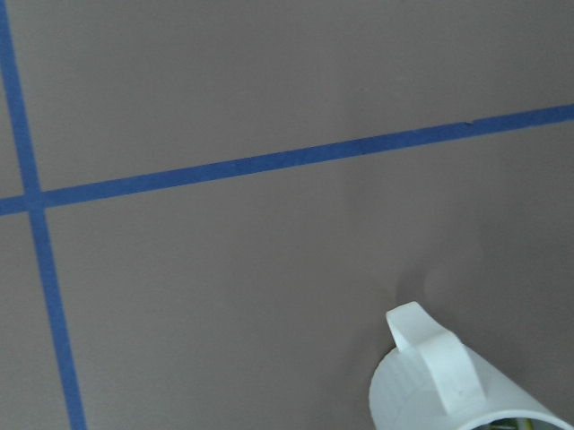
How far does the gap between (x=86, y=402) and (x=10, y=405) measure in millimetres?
45

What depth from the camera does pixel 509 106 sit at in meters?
0.247

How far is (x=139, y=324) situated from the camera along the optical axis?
0.803ft

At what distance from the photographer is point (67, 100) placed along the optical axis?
233 mm

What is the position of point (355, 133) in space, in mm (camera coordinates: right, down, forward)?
(40, -49, 243)

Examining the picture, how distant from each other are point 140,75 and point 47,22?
0.057m

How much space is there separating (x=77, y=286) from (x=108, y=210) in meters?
0.048

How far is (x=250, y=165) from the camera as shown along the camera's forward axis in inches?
9.49

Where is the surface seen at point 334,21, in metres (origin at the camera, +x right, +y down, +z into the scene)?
(0.027, -0.111, 0.237)

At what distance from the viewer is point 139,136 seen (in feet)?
0.775

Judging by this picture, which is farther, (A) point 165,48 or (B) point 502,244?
(B) point 502,244

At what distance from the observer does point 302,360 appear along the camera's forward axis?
0.253 meters

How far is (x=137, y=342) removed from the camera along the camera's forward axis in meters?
0.246

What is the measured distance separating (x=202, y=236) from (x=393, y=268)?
0.115m

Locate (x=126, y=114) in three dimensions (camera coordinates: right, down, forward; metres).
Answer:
(-0.090, -0.058, 0.235)

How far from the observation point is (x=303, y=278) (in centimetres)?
24.8

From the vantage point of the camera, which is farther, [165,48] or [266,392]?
[266,392]

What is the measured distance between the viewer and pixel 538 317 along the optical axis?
0.259m

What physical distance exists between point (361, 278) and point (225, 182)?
9.9 centimetres

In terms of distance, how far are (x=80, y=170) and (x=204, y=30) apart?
106 mm
